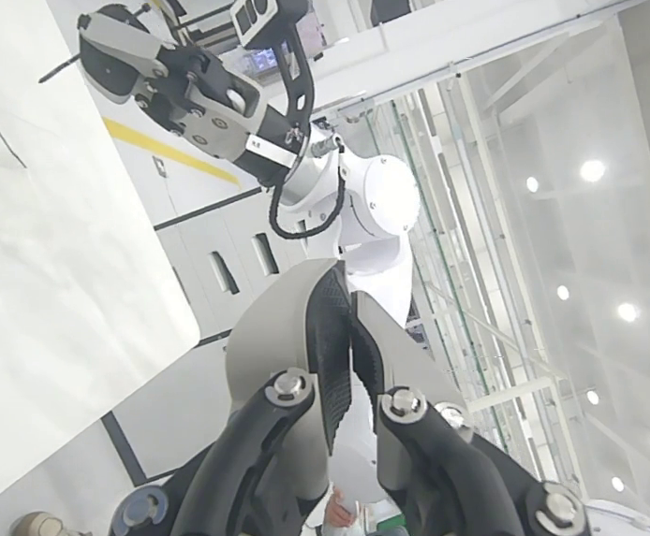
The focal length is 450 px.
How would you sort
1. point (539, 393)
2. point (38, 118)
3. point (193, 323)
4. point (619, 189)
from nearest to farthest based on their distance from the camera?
1. point (38, 118)
2. point (193, 323)
3. point (619, 189)
4. point (539, 393)

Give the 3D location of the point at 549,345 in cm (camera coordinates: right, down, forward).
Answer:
(227.8, 78.9, 417.5)

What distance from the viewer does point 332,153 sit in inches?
13.47

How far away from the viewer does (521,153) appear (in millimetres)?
3790

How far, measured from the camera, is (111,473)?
134.8 cm

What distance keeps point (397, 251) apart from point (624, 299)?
350.6 centimetres

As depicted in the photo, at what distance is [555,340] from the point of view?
4.053 metres

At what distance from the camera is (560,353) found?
4036 millimetres

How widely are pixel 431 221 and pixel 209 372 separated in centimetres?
354.5

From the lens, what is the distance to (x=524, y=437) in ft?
13.489

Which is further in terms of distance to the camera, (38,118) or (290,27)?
(38,118)

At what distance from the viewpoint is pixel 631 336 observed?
3.144 m

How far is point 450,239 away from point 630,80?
93.51 inches

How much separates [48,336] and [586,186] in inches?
142.20

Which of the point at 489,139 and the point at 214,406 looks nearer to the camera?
the point at 214,406

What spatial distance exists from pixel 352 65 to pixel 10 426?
2.794m

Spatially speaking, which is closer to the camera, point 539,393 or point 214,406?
point 214,406

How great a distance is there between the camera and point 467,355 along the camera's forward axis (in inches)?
187.39

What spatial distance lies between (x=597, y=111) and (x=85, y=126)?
3.275 meters

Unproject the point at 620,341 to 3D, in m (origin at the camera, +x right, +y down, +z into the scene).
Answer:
(2.371, 0.591, 3.270)

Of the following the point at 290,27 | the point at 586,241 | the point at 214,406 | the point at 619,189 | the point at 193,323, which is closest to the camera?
the point at 290,27

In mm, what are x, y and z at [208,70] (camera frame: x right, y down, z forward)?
(-76, -130, 291)

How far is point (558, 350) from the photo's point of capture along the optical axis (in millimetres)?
4047
